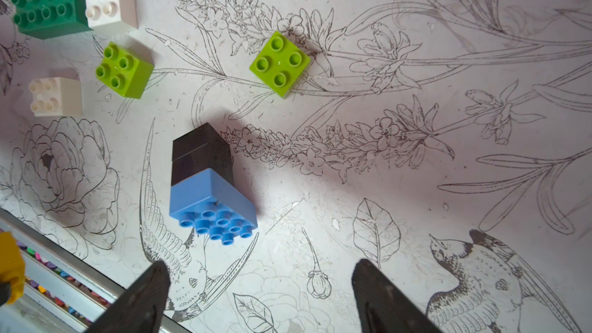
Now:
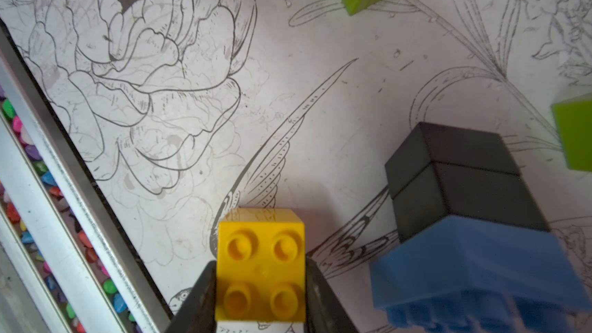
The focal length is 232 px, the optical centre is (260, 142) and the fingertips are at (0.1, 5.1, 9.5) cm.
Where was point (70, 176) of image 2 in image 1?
[72, 266]
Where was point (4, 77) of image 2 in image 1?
[21, 237]
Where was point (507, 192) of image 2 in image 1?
[201, 157]
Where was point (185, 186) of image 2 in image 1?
[120, 236]
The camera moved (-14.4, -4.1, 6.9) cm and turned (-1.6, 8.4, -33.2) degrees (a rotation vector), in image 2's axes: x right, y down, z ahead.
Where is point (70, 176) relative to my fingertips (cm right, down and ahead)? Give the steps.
Match in image 1: (72, 266)
Lens distortion: small
With the camera's turn undone = (72, 266) rotated by (1.6, -8.4, 33.2) degrees = (-34, 126)
Parallax in x = -34 - 70 = -104 px
Pixels from centre = -34 - 260 = -294 px
Depth = (focal length * move right - pixels from centre * move ahead) / parallax = (232 * (-14.4) - (-294) * 6.9) / (-104) = (-3340.8 - (-2028.6)) / (-104) = -1312.2 / (-104) = 12.6 cm
Right of the camera = (x - centre x) * depth / focal length = (70 - 260) * 12.6 / 232 = -10.3 cm
Down from the camera = (y - centre y) * depth / focal length = (176 - 142) * 12.6 / 232 = 1.8 cm
Offset = (right, down, depth) - fingertips = (-10.3, 1.8, 12.6) - (0.1, 5.1, 9.5) = (-10.4, -3.3, 3.1) cm
Would the fingertips close on that exact spot? no
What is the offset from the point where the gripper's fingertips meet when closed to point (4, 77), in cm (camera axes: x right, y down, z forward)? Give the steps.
Match in image 1: (21, 237)
Lens distortion: small
With the camera's turn undone = (21, 237) rotated by (1.6, -8.4, 33.2) degrees = (-76, 63)
Parallax in x = -76 - 4 = -80 px
Pixels from centre = -76 - 260 = -336 px
Depth = (focal length * move right - pixels from centre * move ahead) / parallax = (232 * (-14.4) - (-336) * 6.9) / (-80) = (-3340.8 - (-2318.4)) / (-80) = -1022.4 / (-80) = 12.8 cm
Right of the camera ≈ -14.1 cm
Down from the camera ≈ -3.3 cm
Offset = (right, down, depth) - fingertips = (-14.1, -3.3, 12.8) - (0.1, 5.1, 9.5) = (-14.2, -8.4, 3.3) cm
Would the fingertips close on that exact spot? no
